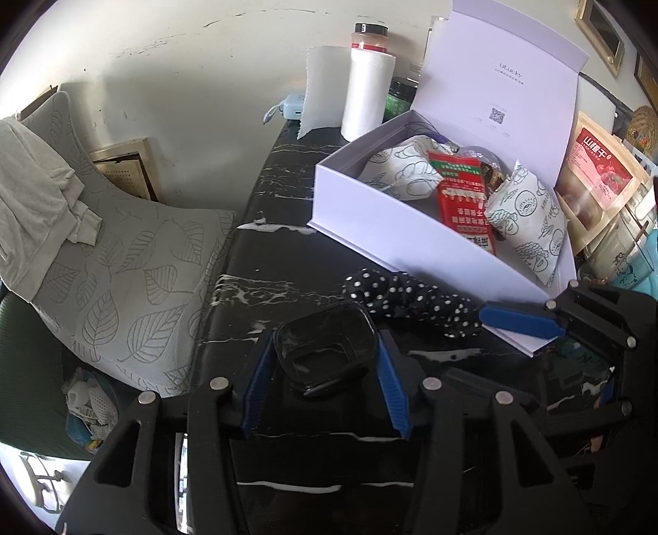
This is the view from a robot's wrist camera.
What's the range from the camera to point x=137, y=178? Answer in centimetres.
58.0 centimetres
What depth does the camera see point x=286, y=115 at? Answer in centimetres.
33.5 centimetres
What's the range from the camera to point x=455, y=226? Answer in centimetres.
18.7 centimetres
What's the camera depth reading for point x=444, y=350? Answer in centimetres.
15.4 centimetres
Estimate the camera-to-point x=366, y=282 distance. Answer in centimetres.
15.7 centimetres
